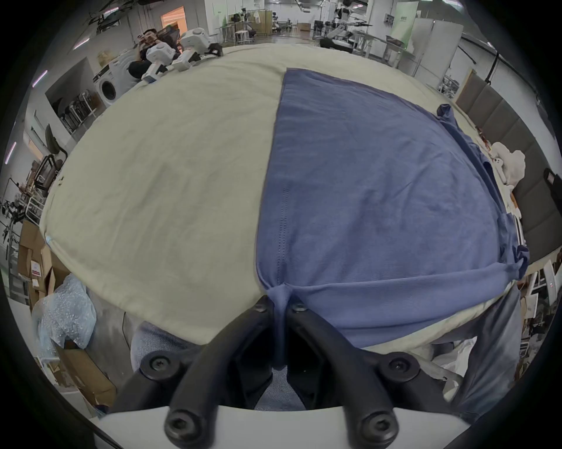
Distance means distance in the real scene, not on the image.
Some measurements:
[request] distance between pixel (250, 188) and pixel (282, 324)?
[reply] 10.8 centimetres
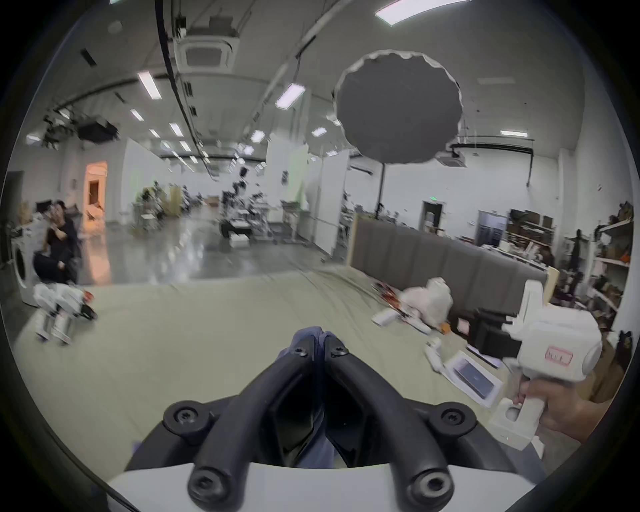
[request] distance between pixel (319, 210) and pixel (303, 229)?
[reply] 89.5 centimetres
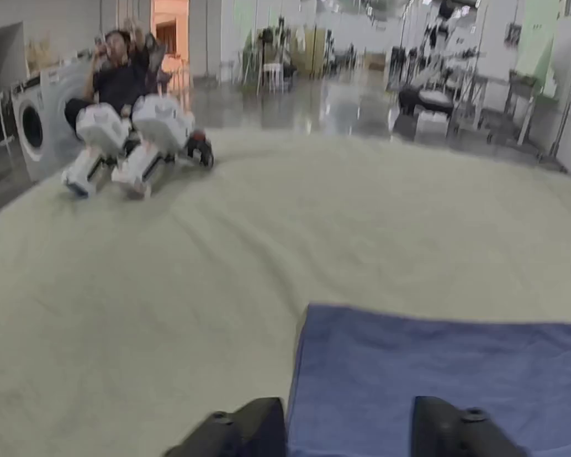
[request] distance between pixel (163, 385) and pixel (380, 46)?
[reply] 688.0 centimetres
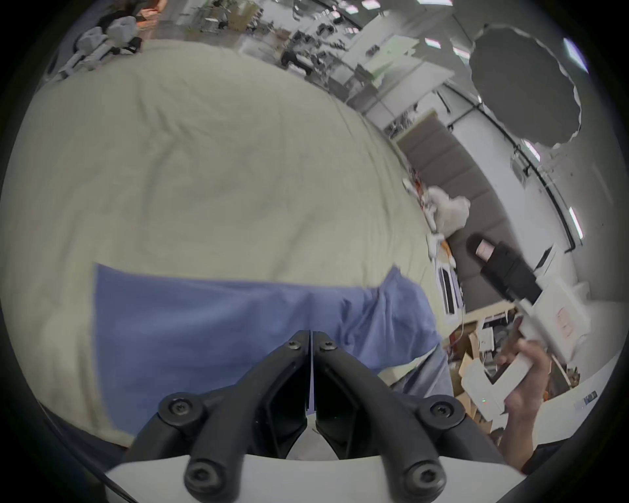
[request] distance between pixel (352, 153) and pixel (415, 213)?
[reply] 31.4 centimetres
